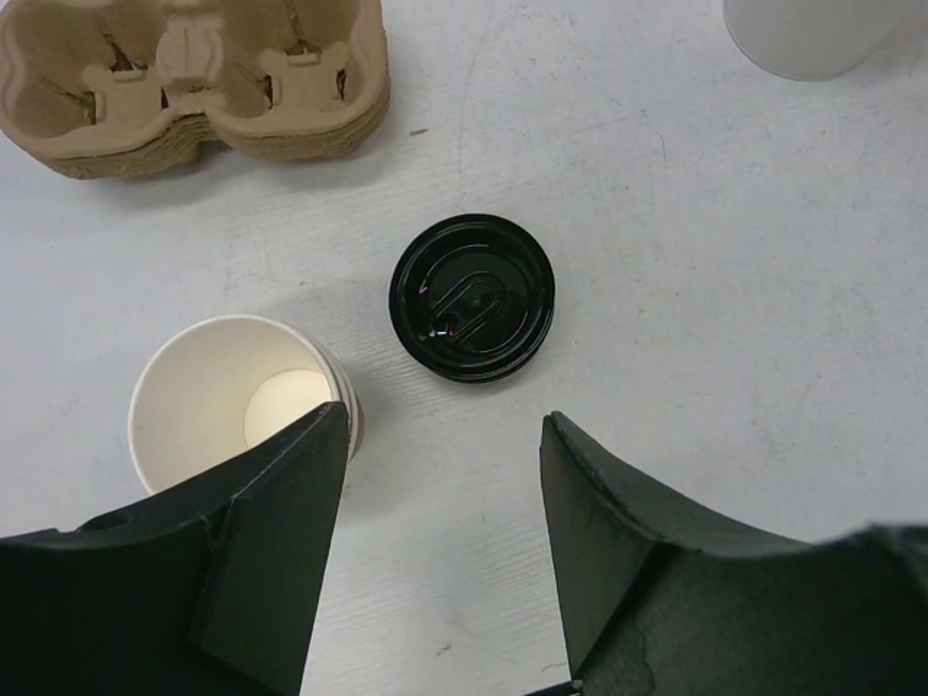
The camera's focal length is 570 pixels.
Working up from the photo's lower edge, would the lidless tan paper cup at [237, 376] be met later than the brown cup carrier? No.
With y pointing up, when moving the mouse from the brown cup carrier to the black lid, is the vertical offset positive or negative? Negative.
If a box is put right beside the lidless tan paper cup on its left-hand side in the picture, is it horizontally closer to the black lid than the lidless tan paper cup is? No.
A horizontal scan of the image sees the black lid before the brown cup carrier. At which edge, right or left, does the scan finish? Left.
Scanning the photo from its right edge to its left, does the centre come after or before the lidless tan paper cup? Before.
